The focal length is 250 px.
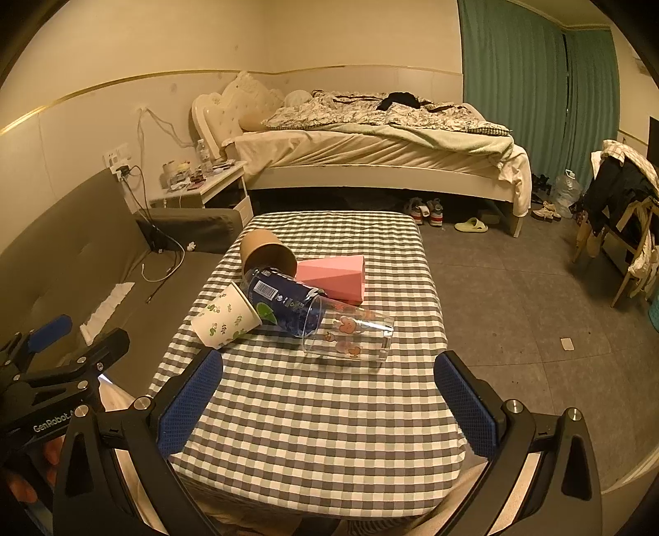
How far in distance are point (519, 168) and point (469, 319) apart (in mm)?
998

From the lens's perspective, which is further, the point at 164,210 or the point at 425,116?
the point at 425,116

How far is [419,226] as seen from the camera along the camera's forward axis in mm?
1512

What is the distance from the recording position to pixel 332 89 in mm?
2179

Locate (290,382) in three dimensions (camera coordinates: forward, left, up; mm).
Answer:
(282, 46, -125)

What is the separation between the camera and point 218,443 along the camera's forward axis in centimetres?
21.8

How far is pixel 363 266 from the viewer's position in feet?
1.148

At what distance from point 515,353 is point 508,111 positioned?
2.825 metres

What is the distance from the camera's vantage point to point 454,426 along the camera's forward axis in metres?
0.217

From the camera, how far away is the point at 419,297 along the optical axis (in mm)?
368

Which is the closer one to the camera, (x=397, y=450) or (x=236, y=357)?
(x=397, y=450)

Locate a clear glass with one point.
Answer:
[350, 334]

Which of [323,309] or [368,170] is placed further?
[368,170]

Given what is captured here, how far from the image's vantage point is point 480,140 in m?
1.074

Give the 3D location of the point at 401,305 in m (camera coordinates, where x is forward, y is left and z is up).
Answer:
(0.361, -0.107, -0.041)

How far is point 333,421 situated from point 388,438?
0.062 metres

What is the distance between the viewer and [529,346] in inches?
30.81

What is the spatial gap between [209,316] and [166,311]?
51.1cm
